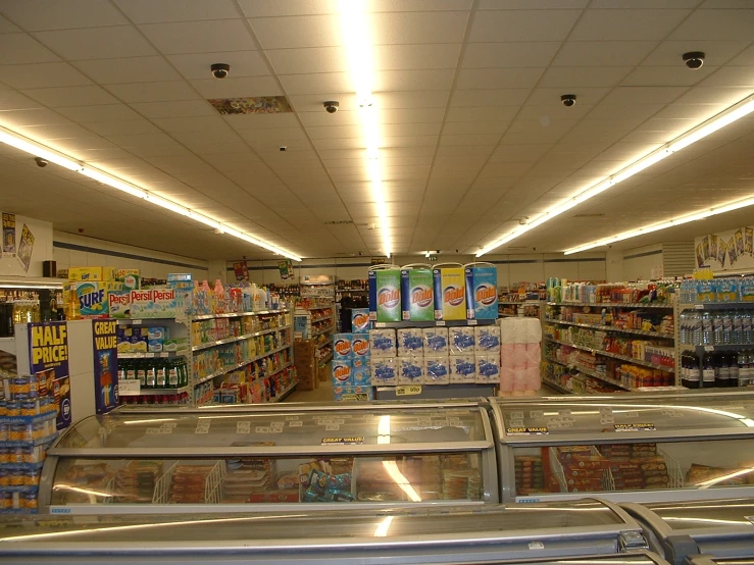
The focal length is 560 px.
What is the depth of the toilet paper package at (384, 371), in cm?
448.4
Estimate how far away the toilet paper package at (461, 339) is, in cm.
444.5
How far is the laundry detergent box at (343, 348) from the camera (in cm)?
525.0
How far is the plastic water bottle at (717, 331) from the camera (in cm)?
622.7
